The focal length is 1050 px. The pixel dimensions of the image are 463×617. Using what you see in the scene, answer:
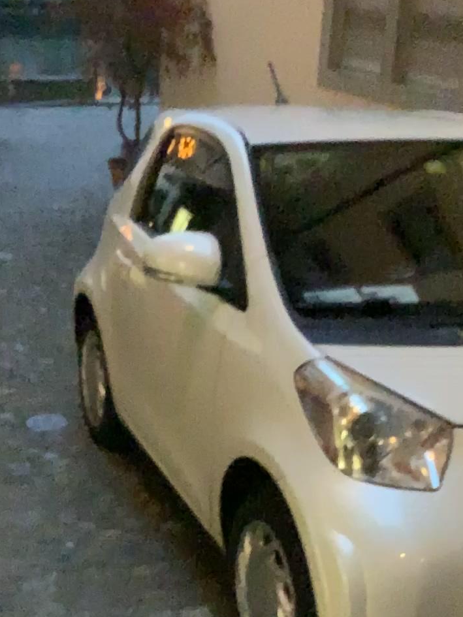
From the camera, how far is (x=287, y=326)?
2.76 meters

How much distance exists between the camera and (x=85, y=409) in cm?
450

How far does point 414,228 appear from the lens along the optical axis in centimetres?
442

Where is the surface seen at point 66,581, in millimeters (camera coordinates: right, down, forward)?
(-536, 884, 3328)

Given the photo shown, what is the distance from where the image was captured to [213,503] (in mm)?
3161

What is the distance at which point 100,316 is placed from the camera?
13.8 ft

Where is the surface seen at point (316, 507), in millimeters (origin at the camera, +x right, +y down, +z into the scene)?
(200, 469, 2434)

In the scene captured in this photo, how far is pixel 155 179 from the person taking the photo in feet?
13.4

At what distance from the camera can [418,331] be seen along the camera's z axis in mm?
2838

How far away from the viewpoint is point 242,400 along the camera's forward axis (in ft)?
9.29

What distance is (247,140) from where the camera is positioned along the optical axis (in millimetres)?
3652
